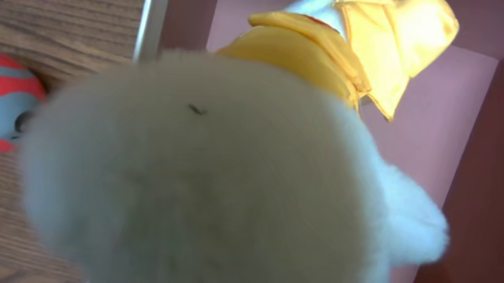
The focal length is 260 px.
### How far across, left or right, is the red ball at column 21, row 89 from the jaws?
Left 0.12 m.

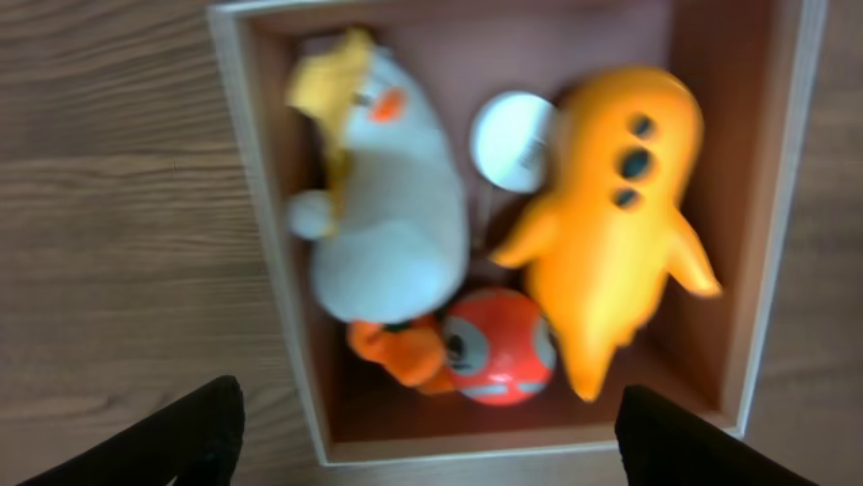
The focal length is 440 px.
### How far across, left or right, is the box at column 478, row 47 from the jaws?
Right 0.02 m.

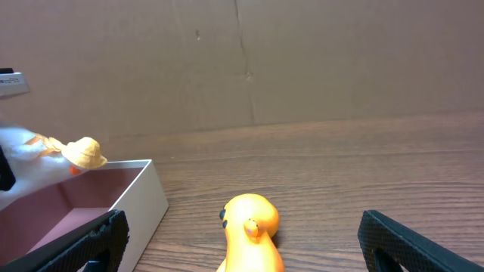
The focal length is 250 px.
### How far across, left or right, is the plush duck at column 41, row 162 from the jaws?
Left 0.23 m.

